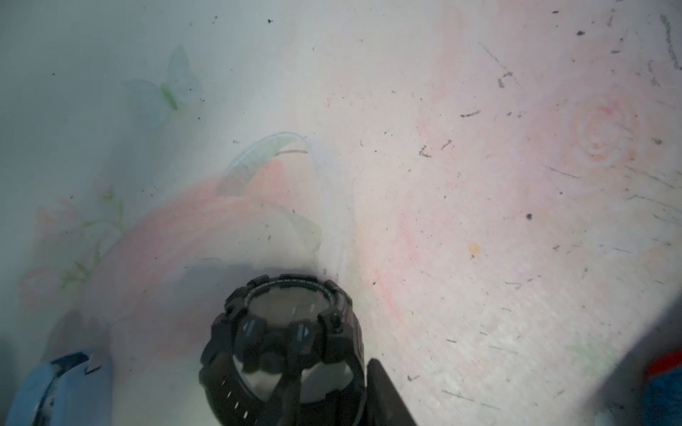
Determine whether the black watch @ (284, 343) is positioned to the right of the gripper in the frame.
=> no
